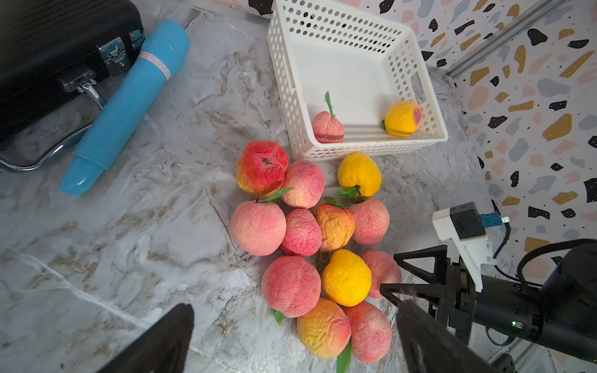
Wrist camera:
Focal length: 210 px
If the peach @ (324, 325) tows the blue cylinder @ (164, 48) behind it, which way is the pair heading in the image, right or left?
Answer: right
Starting your eye at the blue cylinder @ (164, 48) in the image and moving it to the peach, does your gaze move right or left?
Answer: right
Rotate this image 180 degrees: would the blue cylinder @ (164, 48) then appear lower than the peach?
Answer: yes
